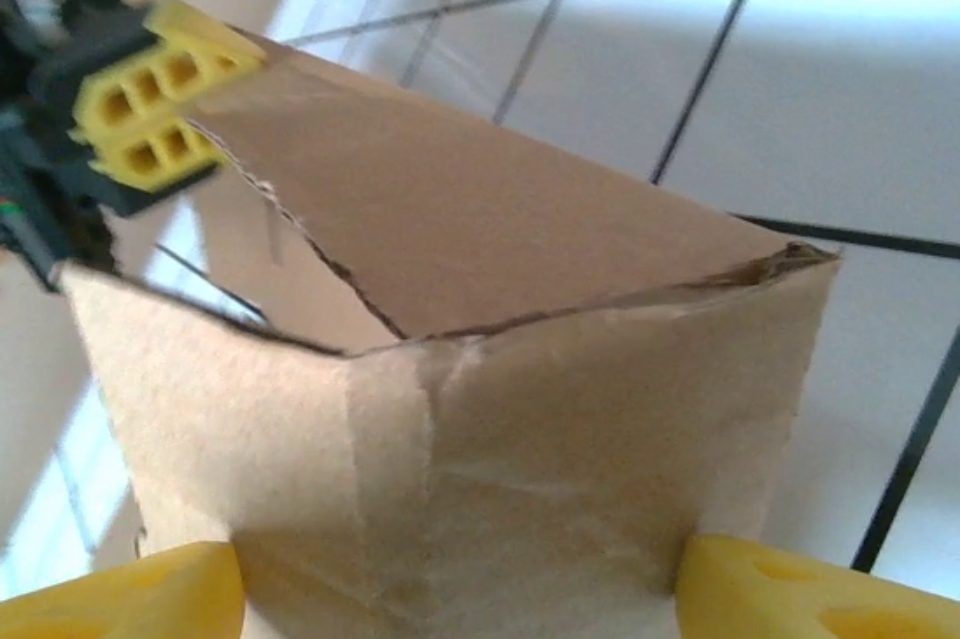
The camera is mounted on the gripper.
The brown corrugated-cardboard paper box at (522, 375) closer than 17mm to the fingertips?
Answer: no
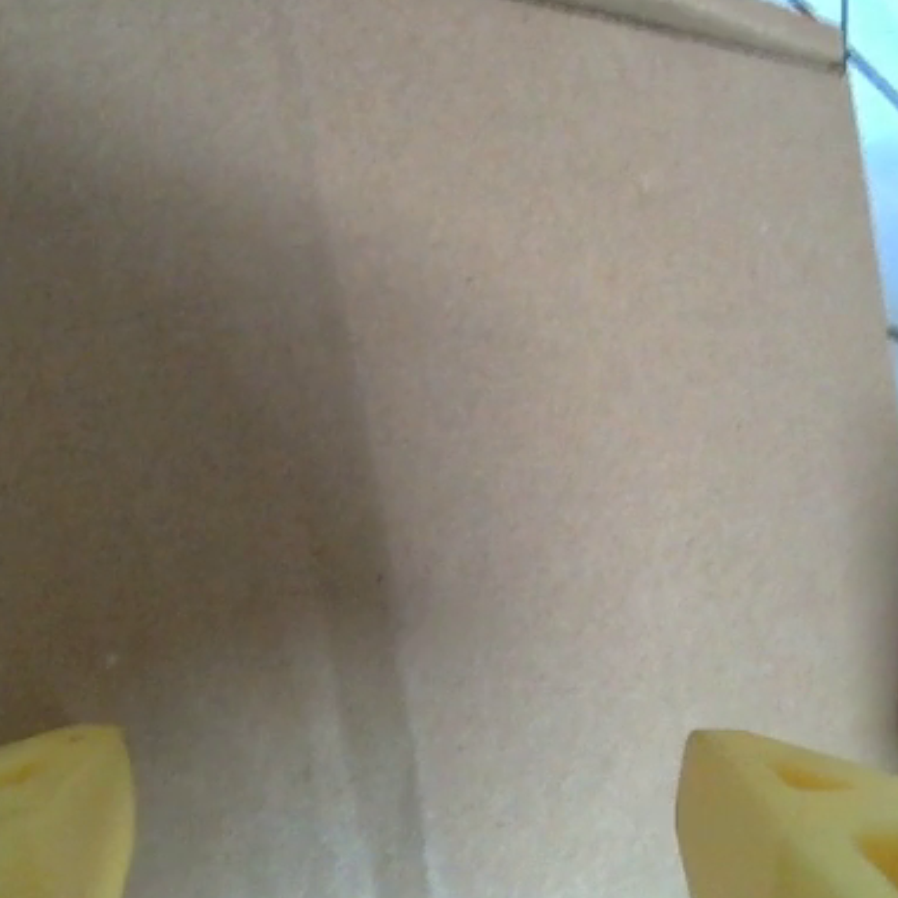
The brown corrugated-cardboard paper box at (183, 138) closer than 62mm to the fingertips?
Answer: no
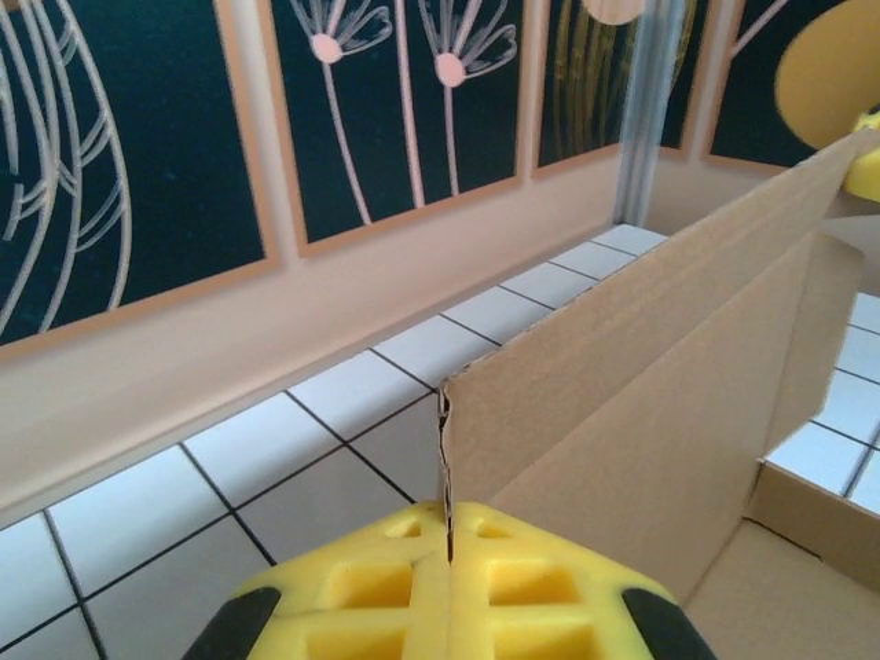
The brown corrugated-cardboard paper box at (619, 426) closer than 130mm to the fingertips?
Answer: yes
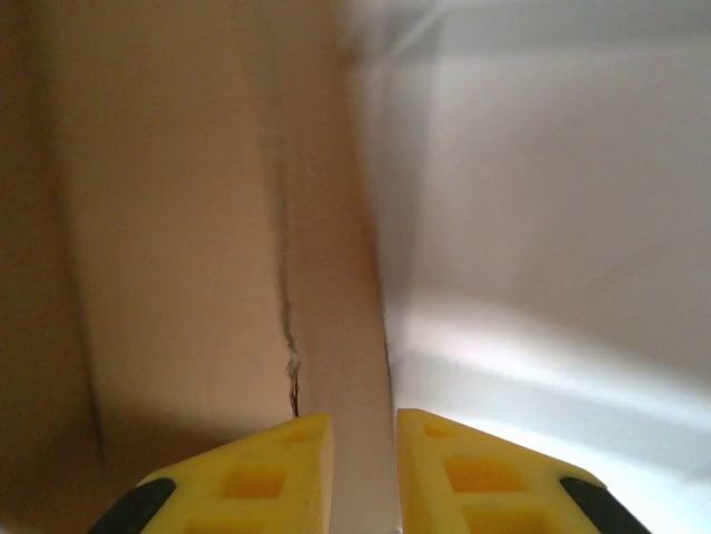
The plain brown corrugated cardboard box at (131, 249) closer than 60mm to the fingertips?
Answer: no
